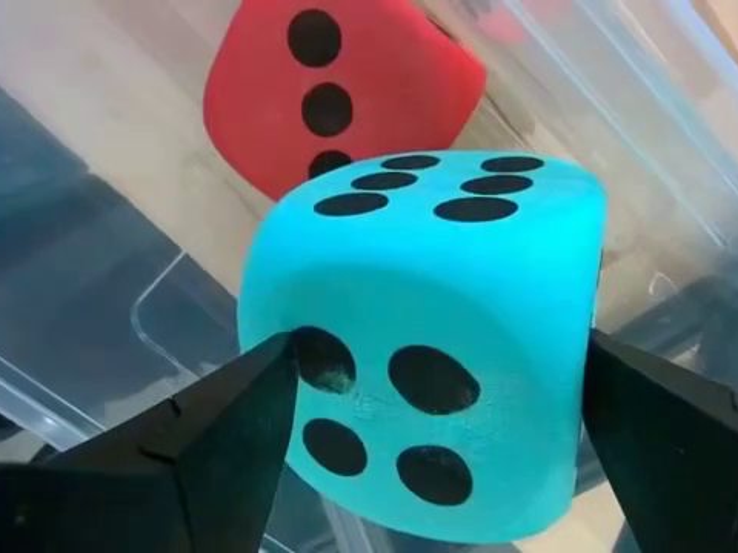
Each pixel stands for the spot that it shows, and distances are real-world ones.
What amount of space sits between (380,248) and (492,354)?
2.9 cm

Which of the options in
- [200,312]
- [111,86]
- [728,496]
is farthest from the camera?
[200,312]

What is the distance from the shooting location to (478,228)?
9.5 cm

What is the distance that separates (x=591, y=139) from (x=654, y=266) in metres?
0.080

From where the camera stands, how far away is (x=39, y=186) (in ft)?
0.928

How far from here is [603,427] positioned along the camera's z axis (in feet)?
0.294

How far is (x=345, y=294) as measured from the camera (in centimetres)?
10.0

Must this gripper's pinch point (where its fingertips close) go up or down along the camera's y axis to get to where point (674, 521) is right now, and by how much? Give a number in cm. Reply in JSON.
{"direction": "down", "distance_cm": 1.8}

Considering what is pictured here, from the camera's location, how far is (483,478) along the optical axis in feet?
0.338

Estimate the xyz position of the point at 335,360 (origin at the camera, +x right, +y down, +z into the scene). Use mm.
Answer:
(-7, 18, 106)

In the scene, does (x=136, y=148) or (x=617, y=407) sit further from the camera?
(x=136, y=148)

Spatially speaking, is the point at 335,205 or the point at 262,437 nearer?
the point at 262,437

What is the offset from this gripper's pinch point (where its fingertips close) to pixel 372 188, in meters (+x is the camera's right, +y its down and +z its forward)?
(-0.016, -0.040, 0.016)

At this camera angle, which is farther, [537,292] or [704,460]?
[537,292]

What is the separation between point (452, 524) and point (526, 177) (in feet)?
0.280

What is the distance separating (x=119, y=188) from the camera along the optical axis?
0.279 m

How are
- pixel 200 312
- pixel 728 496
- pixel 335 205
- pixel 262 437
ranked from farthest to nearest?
pixel 200 312 → pixel 335 205 → pixel 262 437 → pixel 728 496

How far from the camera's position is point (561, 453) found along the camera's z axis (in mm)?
97

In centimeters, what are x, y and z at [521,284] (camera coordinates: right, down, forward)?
(2.8, 0.1, 8.8)

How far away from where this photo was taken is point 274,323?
4.33 inches

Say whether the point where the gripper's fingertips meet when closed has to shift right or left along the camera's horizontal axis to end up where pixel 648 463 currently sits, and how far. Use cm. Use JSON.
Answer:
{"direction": "right", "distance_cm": 2.8}

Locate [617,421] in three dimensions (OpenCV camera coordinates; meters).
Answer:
(0.044, 0.025, 0.085)

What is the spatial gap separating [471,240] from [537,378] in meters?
0.028

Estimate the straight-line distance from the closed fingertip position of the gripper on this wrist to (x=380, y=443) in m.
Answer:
0.023

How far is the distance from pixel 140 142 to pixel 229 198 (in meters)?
0.053

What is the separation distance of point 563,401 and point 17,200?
311mm

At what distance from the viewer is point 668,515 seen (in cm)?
7.3
